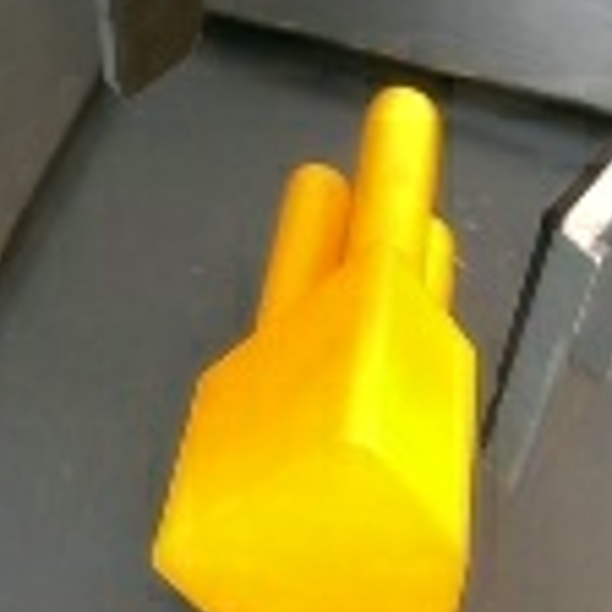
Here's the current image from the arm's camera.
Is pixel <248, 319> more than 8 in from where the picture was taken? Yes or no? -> Yes
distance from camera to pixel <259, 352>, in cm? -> 19.3 cm
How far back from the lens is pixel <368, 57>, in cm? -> 30.1 cm
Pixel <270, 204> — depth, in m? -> 0.276 m
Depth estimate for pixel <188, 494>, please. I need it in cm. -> 18.4 cm
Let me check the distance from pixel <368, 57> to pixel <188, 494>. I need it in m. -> 0.158 m
